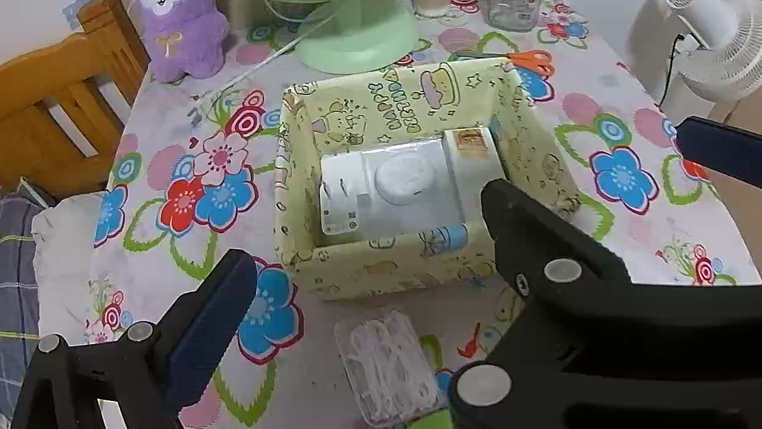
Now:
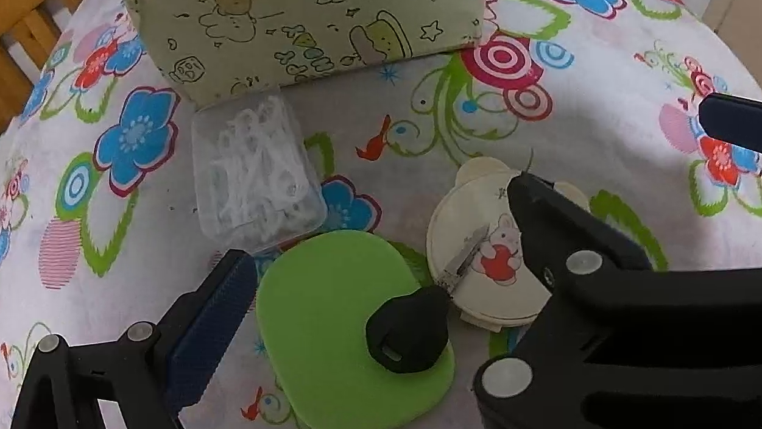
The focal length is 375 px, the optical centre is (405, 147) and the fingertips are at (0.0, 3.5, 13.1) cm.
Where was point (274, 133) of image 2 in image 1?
[402, 344]
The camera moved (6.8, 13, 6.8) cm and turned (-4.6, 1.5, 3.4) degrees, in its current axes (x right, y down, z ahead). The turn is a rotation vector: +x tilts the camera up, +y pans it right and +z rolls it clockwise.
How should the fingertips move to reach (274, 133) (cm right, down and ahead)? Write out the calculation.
In image 1: (402, 344)
Lens distortion: too large to triangulate
Depth by eye ≈ 18.4 cm
Right of the camera ≈ -6.7 cm
Down from the camera ≈ -0.7 cm
From the fingertips = (right, down, depth) - fingertips = (-6.7, -0.7, 18.4) - (0.0, 3.5, 13.1) = (-6.7, -4.2, 5.3) cm
Between the fingers? no
